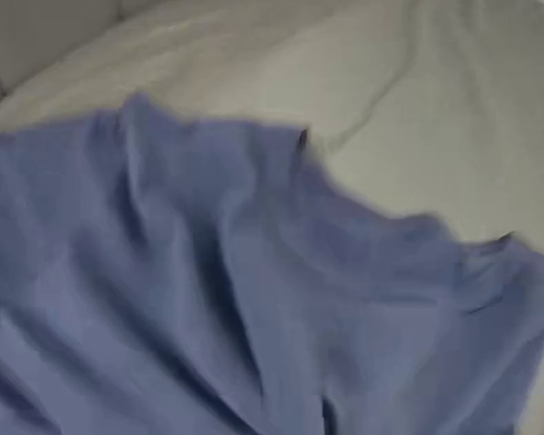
Input: What's the camera's distance to pixel (x=397, y=384) in inches? Format: JSON
Output: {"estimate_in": 6.8}
Input: In this photo, does pixel (x=52, y=327) lie less than 20 inches from the point the shot was taken from? Format: JSON
Output: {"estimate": true}
Input: Pixel (x=126, y=410) or pixel (x=383, y=94), farther from camera? Format: JSON
Output: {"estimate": "pixel (x=383, y=94)"}
Input: Could you check which is nearer to the camera, pixel (x=173, y=317) or pixel (x=135, y=57)? Format: JSON
Output: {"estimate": "pixel (x=173, y=317)"}
Input: Give the depth of pixel (x=97, y=335) relative to the camera. I need it in inches. Format: JSON
Output: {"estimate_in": 7.2}
